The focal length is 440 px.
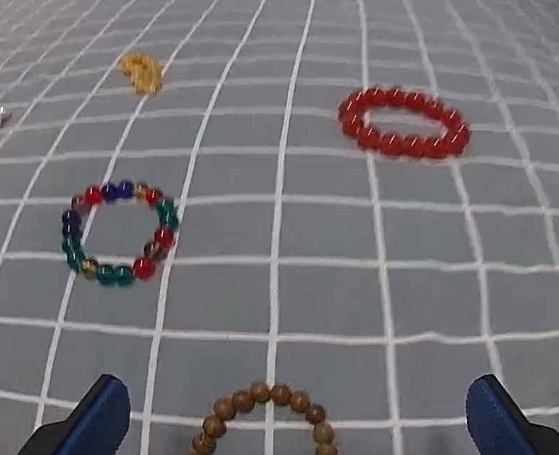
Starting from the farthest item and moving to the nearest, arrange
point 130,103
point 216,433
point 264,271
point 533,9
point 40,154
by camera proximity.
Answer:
point 533,9, point 130,103, point 40,154, point 264,271, point 216,433

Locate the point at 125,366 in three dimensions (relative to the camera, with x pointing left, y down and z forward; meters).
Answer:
(0.065, 0.056, 0.167)

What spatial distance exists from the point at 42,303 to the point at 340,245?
0.146 meters

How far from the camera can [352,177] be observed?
22.9cm

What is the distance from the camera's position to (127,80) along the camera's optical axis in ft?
0.989

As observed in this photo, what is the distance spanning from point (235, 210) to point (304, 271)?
4.9 cm

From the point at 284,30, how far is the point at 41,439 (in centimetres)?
35.1

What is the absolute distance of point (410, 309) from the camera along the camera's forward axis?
0.596 feet

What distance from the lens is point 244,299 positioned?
0.612 feet

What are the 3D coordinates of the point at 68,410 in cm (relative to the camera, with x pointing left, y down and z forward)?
(8.9, 7.4, 15.4)

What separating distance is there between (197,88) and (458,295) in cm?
21.3

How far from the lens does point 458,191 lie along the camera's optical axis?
22.2cm

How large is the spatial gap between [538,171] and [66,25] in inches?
18.22

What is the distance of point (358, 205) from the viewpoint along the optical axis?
21.7 cm

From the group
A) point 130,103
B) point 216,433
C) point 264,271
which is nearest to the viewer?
point 216,433

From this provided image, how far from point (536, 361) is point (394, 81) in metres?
0.209

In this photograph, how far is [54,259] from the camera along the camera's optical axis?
200mm

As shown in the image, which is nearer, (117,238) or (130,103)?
(117,238)

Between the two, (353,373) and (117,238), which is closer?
(353,373)

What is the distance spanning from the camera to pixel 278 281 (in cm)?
19.2

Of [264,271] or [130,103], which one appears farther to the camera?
[130,103]

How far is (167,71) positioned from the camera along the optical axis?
1.003ft

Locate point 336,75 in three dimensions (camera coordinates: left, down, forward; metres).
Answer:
(-0.039, -0.108, 0.295)
